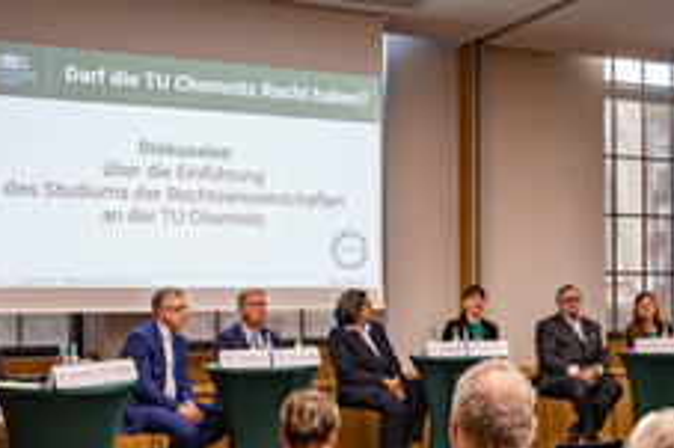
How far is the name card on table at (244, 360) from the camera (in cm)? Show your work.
Endpoints: (217, 359), (271, 359)
Real size ≈ 29.8 cm
Size in the image = 271 - 217 = 54 px
Focal length ≈ 1120 px
Distance = focal length · real size / size in the image = 1120 · 29.8 / 54 = 618.1 cm
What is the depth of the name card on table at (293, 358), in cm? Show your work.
Endpoints: (271, 357), (321, 356)
Real size ≈ 27.6 cm
Size in the image = √((321 - 271)² + (357 - 356)²) = 50 px
Distance = focal length · real size / size in the image = 1120 · 27.6 / 50 = 618.2 cm
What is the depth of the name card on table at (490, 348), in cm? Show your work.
Endpoints: (466, 348), (509, 348)
Real size ≈ 27.5 cm
Size in the image = 509 - 466 = 43 px
Distance = focal length · real size / size in the image = 1120 · 27.5 / 43 = 716.3 cm
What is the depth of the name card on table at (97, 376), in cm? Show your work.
Endpoints: (46, 378), (137, 369)
Real size ≈ 36.2 cm
Size in the image = √((137 - 46)² + (378 - 369)²) = 91 px
Distance = focal length · real size / size in the image = 1120 · 36.2 / 91 = 445.5 cm
